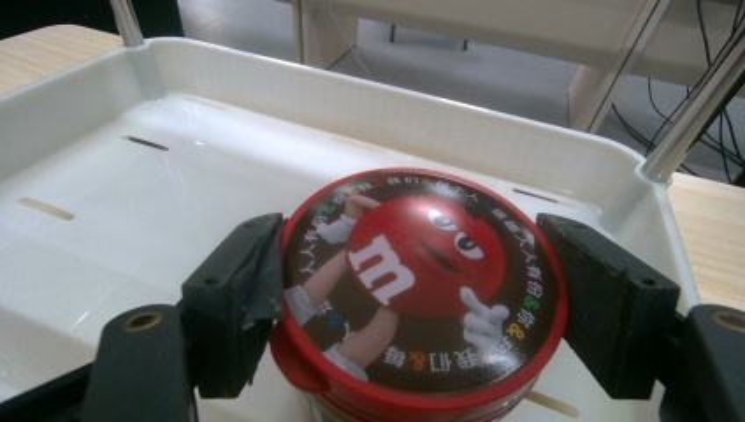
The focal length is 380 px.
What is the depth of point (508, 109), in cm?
172.5
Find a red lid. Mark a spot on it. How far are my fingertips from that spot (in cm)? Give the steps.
Where the fingertips would meet: at (401, 233), depth ≈ 11.2 cm
Red lid: at (420, 333), depth ≈ 6.9 cm
Ahead = object depth - fingertip depth = 6.9 - 11.2 = -4.3 cm
Right of the fingertips ≈ 0.0 cm
Down from the fingertips ≈ 1.5 cm
Straight-line distance = sqrt(ahead^2 + right^2 + down^2) = sqrt((-4.3)^2 + 0.0^2 + 1.5^2) = 4.6 cm
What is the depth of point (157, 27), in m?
1.162
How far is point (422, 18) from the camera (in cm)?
153.5
